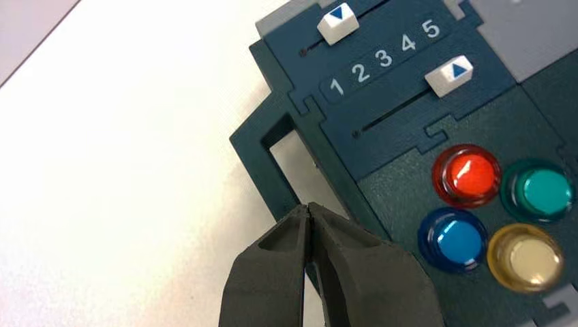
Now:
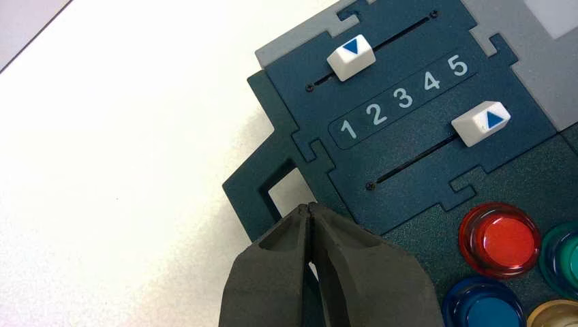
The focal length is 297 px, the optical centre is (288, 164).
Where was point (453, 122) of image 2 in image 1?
[426, 76]
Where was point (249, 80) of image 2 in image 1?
[250, 48]
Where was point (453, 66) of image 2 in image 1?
[427, 29]
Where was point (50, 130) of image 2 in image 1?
[72, 108]
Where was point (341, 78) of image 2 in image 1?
[330, 42]
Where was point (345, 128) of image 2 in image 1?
[334, 85]
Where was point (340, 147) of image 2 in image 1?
[330, 102]
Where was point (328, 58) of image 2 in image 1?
[318, 26]
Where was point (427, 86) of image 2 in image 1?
[404, 47]
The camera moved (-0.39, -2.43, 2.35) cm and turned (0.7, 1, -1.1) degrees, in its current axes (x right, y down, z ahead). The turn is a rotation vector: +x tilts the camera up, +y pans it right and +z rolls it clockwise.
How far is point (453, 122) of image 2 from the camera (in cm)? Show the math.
Same point in image 1: (426, 76)
Lens distortion: small
Corrected for the turn = (426, 76) rotated by (-0.7, -1, 1.1) degrees = (421, 83)
Disparity in y = 83 - 122 = -39 px
Pixels from centre = 83 - 164 = -81 px
Depth = (focal length * move down - pixels from centre * move ahead) / disparity = (297 * (-2.43) - (-81) * 2.35) / (-39) = (-721.71 - (-190.35)) / (-39) = -531.36 / (-39) = 13.6 cm
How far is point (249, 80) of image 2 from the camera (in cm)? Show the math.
Same point in image 1: (250, 48)
Lens distortion: small
Corrected for the turn = (250, 48) rotated by (-0.7, -1, 1.1) degrees = (247, 51)
Disparity in y = 51 - 80 = -29 px
Pixels from centre = 51 - 164 = -113 px
Depth = (focal length * move down - pixels from centre * move ahead) / disparity = (297 * (-2.43) - (-113) * 2.35) / (-29) = (-721.71 - (-265.55)) / (-29) = -456.16 / (-29) = 15.7 cm
